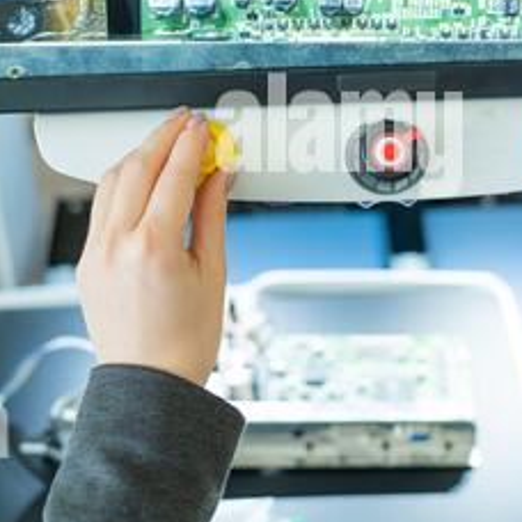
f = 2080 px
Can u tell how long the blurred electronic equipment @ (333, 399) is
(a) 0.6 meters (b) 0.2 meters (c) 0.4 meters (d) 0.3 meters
d
